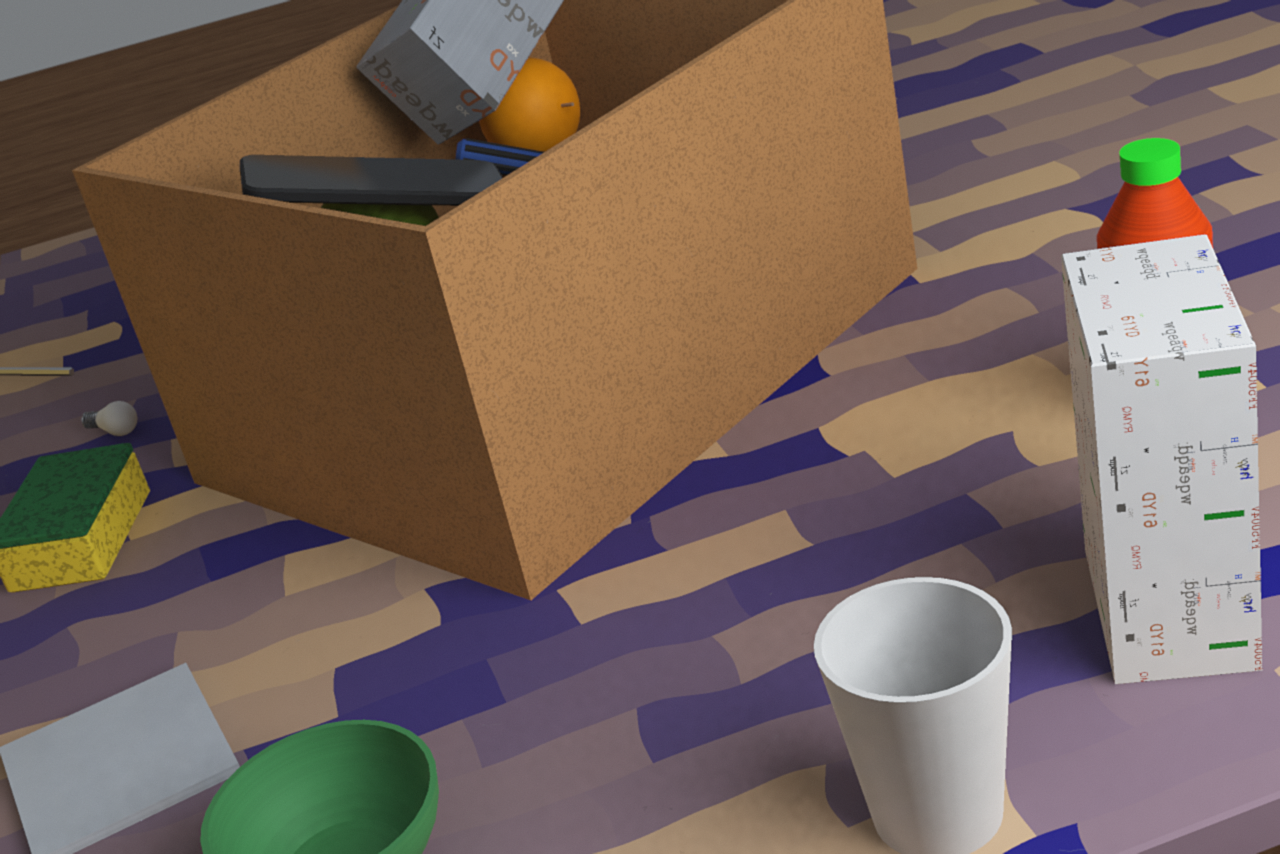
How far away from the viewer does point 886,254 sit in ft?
3.736

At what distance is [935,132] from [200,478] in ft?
2.083

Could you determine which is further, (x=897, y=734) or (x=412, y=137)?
(x=412, y=137)

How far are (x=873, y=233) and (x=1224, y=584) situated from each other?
0.432 m

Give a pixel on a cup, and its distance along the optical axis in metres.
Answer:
[928, 739], 0.669 metres

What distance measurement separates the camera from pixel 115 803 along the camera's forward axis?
843 mm

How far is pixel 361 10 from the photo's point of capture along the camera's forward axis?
16.521 feet

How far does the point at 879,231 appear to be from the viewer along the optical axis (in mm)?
1127

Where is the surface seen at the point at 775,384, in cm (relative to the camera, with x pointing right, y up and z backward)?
(8.4, 2.6, -106.9)

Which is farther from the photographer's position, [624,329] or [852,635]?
[624,329]

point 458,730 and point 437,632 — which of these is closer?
point 458,730

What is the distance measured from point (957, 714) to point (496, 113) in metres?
0.631

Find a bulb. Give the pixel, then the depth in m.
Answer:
[112, 418], 1.179 m

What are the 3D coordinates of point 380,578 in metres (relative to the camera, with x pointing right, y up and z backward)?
(-0.147, -0.086, -0.977)

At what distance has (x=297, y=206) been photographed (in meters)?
0.883

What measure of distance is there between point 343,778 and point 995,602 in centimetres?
31.5

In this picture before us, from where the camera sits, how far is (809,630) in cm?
86.1

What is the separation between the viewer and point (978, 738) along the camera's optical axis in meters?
0.677

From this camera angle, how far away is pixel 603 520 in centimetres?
96.5
